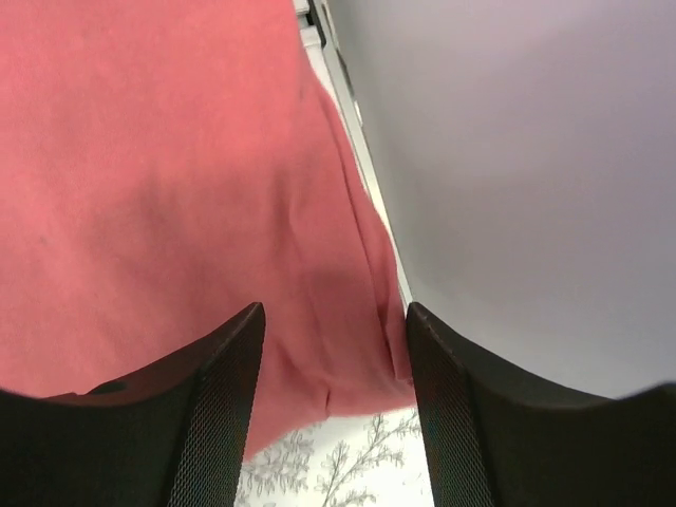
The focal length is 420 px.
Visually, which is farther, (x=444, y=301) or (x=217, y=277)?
(x=444, y=301)

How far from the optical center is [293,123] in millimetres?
169

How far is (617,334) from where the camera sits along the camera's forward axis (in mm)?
135

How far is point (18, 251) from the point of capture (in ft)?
0.515

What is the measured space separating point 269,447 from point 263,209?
11.2 cm

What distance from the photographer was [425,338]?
0.117 metres

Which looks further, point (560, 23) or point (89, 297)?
point (89, 297)

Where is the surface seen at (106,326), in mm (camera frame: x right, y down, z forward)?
(-94, 28, 167)

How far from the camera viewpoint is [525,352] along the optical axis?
181mm

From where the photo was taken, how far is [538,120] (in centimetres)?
13.7

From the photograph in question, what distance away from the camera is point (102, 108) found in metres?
0.163

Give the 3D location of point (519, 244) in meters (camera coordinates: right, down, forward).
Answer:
(0.071, -0.005, 0.164)

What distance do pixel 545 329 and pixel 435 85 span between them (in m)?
0.111

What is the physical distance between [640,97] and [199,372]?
12.7 centimetres

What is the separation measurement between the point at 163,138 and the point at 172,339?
83 millimetres

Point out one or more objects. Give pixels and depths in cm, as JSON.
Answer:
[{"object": "coral-red t-shirt", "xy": [158, 158], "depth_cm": 16.7}]

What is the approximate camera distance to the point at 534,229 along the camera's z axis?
0.504 feet

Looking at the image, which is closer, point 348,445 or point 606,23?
point 606,23
